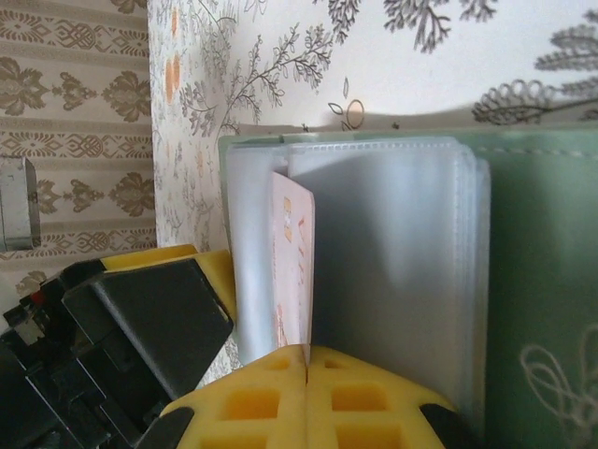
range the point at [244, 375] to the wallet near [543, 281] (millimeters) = 57
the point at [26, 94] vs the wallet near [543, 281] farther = point at [26, 94]
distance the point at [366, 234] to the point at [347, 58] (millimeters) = 48
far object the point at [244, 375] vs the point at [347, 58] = point at [347, 58]
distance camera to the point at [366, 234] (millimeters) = 86
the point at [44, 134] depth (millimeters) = 480
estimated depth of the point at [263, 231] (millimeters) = 137
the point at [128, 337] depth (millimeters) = 138
